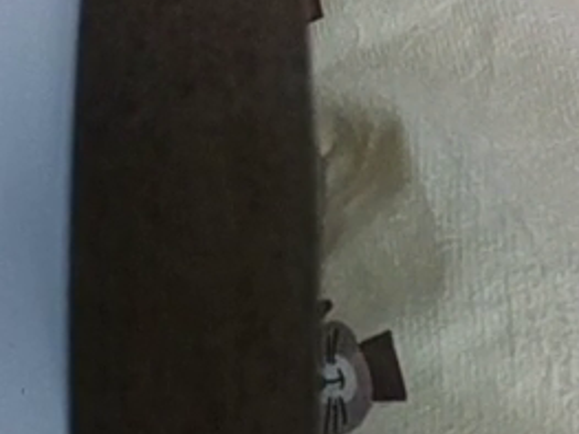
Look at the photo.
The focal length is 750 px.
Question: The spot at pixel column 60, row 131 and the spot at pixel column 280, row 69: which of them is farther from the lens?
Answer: The spot at pixel column 60, row 131.

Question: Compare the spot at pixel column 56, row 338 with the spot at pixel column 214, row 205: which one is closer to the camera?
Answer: The spot at pixel column 214, row 205.

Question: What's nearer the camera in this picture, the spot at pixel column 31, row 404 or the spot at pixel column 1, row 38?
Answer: The spot at pixel column 31, row 404.

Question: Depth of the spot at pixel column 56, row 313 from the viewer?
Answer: 0.334 metres.

